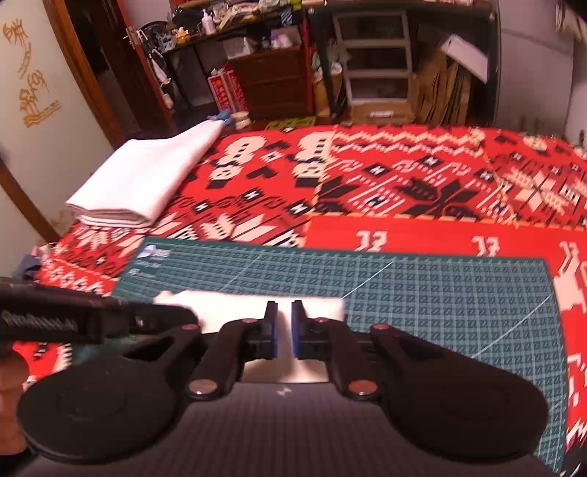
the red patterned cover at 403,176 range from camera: 11.3 in.
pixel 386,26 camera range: 45.5 in.
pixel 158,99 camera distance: 63.9 in.
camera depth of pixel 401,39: 46.1 in.
